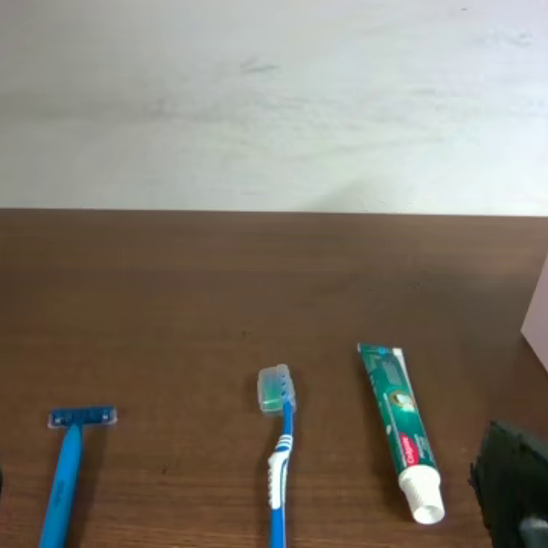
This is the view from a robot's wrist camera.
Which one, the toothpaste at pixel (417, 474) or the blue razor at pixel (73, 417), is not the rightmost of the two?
the blue razor
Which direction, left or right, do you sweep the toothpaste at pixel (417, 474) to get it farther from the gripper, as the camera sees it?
right
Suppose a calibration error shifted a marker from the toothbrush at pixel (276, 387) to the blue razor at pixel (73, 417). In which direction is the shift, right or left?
left
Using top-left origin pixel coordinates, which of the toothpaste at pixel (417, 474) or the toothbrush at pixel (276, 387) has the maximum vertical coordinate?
the toothpaste
